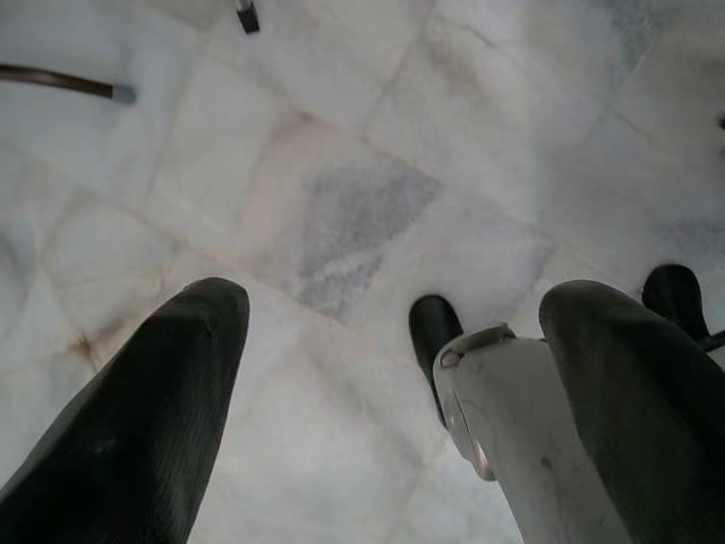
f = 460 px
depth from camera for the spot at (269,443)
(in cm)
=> I'd say 65.2 centimetres.
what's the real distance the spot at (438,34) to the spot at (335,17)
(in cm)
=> Best guess: 14.4 centimetres.
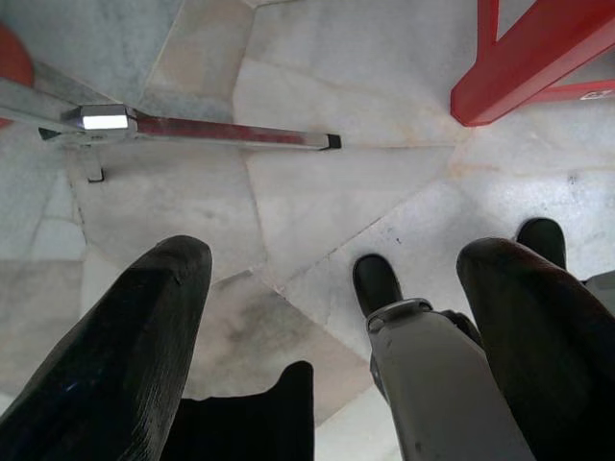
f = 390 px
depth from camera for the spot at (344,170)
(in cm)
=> I'd say 63.6 centimetres.
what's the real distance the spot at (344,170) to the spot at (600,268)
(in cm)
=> Best guess: 43.2 centimetres.
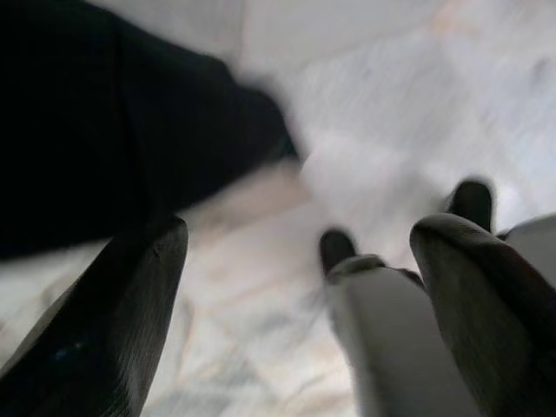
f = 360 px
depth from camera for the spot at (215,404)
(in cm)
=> I'd say 67.5 centimetres.
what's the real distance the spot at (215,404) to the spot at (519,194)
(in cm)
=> Best guess: 67.7 centimetres.
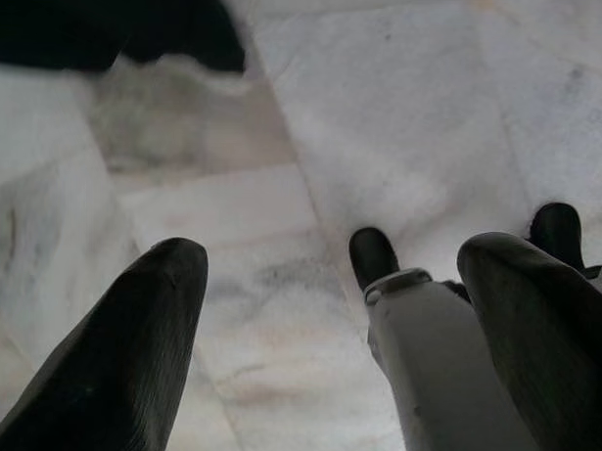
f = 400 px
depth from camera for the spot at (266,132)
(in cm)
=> I'd say 62.6 centimetres.
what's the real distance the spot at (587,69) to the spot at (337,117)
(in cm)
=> Best guess: 37.6 centimetres.
